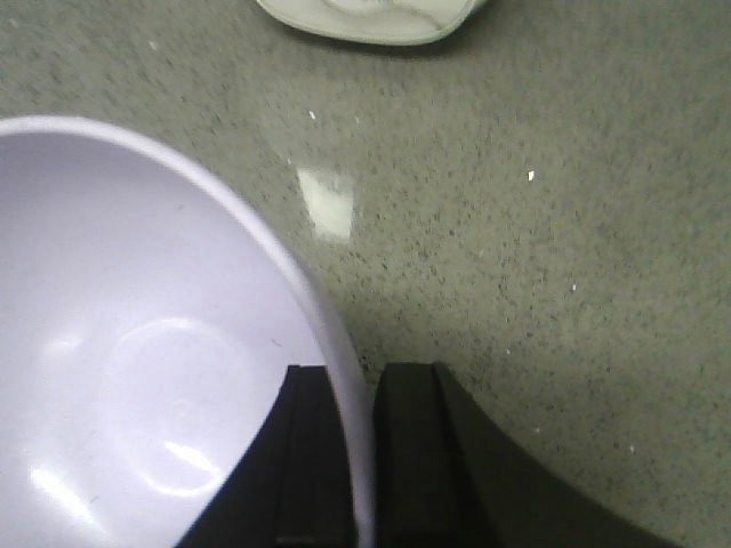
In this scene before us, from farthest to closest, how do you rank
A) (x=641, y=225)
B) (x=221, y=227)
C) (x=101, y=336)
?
1. (x=641, y=225)
2. (x=101, y=336)
3. (x=221, y=227)

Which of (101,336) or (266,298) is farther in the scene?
(101,336)

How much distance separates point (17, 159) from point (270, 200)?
0.765ft

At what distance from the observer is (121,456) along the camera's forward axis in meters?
0.156

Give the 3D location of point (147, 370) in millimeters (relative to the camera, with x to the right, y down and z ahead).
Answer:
(-60, 32, 157)

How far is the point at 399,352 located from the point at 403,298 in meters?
0.032

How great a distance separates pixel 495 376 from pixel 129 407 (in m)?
0.213

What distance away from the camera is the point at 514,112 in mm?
396

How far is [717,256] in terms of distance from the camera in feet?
1.185

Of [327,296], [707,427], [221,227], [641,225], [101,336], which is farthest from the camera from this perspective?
[641,225]

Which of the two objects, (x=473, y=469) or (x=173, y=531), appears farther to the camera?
(x=173, y=531)

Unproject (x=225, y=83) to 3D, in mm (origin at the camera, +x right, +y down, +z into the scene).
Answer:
(-94, -116, 386)

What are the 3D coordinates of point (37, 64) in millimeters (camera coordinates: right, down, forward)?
(-218, -127, 381)

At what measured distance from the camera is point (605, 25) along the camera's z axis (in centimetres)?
43.8

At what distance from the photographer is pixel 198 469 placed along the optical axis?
152 millimetres

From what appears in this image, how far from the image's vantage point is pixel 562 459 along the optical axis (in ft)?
0.989

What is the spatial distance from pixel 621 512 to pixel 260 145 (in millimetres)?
296

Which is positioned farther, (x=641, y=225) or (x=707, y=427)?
(x=641, y=225)

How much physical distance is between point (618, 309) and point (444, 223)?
115 millimetres

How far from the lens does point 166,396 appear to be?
0.510 ft

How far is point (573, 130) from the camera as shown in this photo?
394mm

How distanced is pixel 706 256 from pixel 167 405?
342 mm

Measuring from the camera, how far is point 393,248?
34.5 cm
